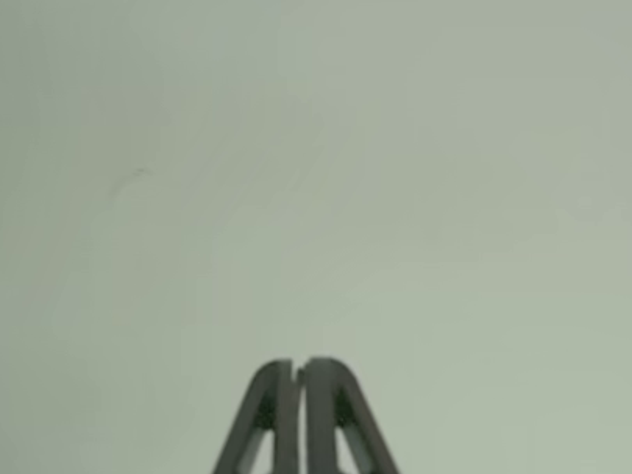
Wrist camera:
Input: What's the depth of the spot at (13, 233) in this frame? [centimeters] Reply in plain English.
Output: From where the picture was taken, the spot at (13, 233) is about 62.2 centimeters away.
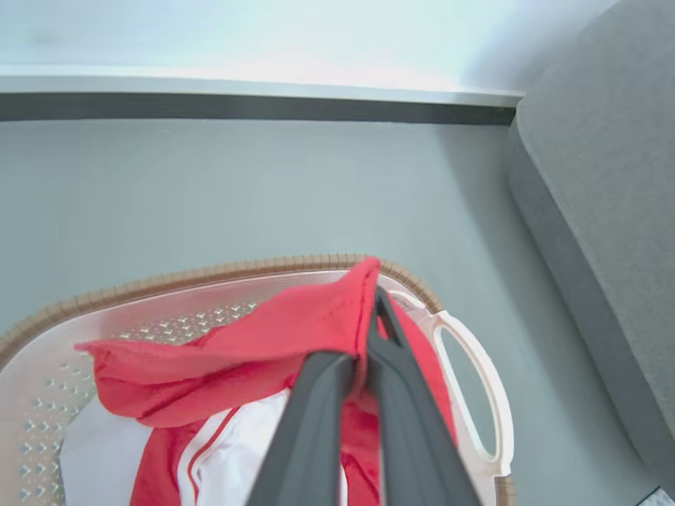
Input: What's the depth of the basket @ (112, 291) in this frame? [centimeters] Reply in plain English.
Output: From where the picture was taken, the basket @ (112, 291) is about 21.3 centimeters away.
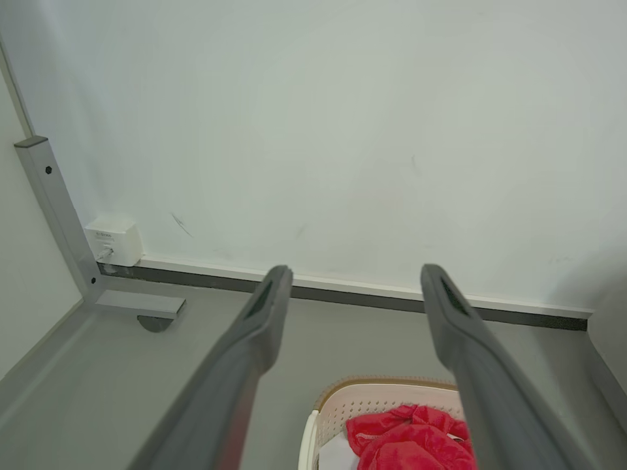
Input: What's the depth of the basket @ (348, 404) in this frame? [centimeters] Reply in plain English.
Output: From where the picture was taken, the basket @ (348, 404) is about 46.2 centimeters away.
